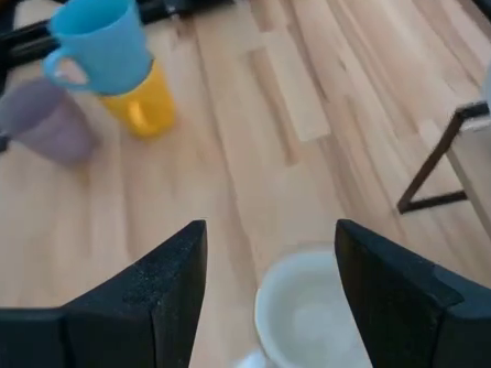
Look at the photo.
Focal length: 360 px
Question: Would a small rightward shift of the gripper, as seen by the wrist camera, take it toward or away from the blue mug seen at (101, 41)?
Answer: away from

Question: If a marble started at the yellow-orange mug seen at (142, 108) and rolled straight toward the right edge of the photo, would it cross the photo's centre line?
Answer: yes

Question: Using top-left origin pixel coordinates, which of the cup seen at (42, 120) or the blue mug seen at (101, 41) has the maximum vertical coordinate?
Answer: the cup

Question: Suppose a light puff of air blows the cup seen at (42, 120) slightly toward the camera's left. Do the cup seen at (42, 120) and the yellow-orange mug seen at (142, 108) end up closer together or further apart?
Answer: further apart

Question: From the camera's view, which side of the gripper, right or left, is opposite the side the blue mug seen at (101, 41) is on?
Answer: right

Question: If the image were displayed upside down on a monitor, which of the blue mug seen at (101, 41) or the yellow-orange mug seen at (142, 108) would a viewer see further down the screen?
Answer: the blue mug

